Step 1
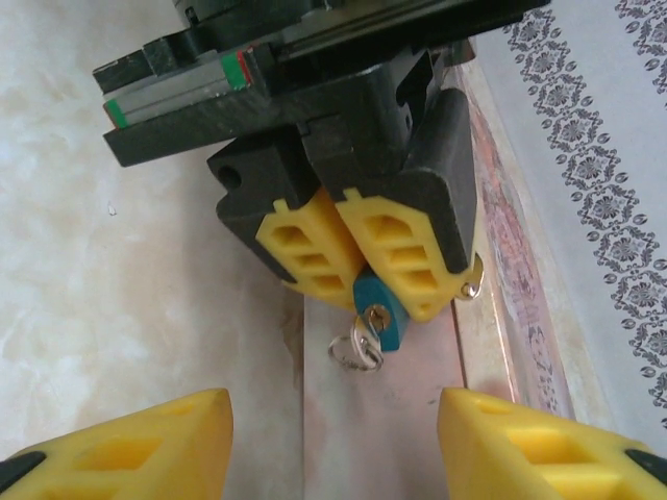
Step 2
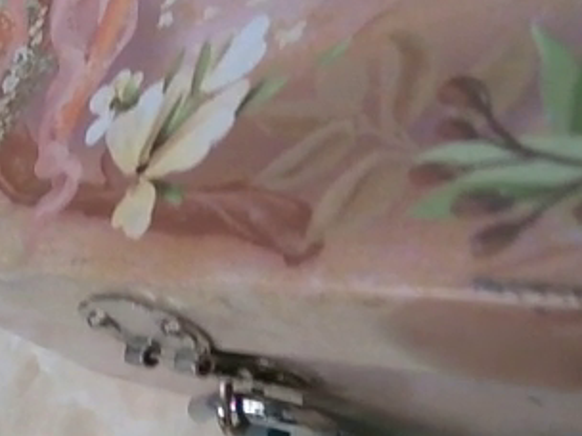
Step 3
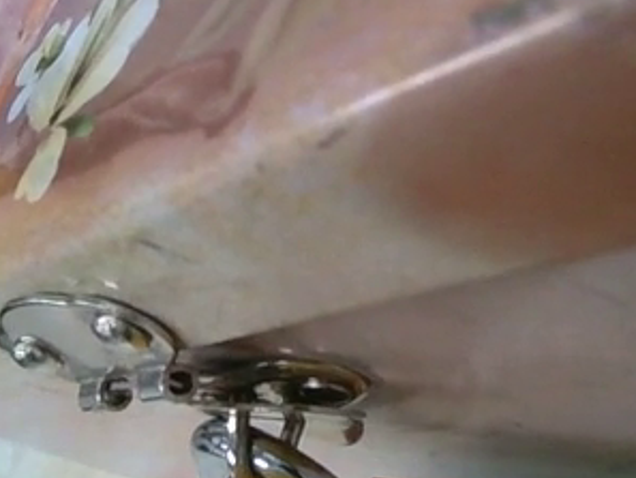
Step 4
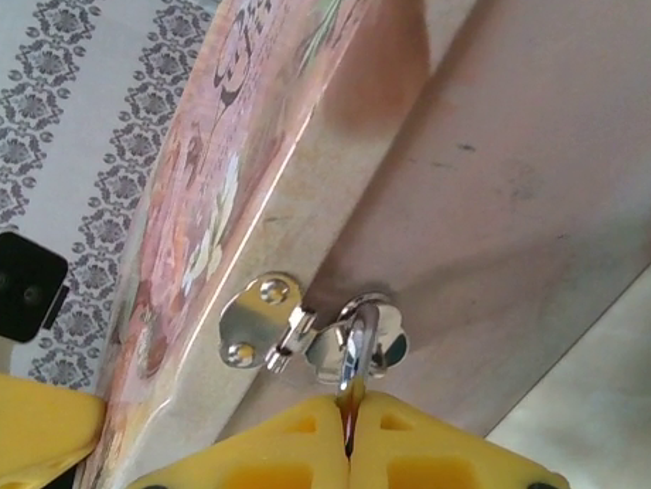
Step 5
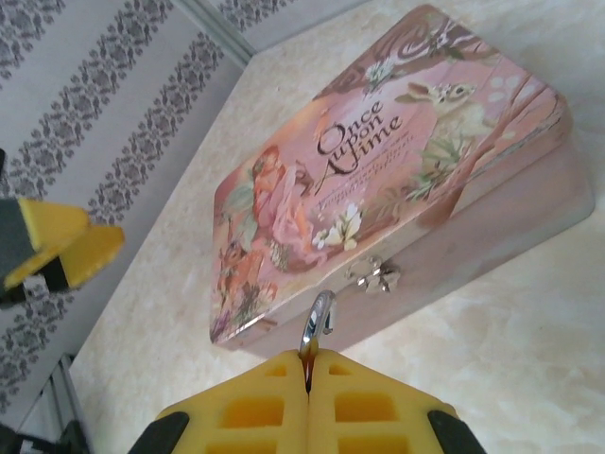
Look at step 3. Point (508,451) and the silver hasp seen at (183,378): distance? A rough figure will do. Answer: 0.04m
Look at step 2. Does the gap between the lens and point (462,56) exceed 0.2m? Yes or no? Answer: No
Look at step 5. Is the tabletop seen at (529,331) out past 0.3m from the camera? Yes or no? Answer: No
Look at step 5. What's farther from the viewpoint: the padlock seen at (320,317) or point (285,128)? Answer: I think point (285,128).
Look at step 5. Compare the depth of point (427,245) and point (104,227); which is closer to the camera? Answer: Looks like point (427,245).
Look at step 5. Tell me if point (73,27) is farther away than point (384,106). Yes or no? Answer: Yes
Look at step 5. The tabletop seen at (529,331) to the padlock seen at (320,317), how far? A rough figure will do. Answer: That's roughly 0.17m.
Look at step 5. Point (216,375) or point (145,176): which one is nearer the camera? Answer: That would be point (216,375).
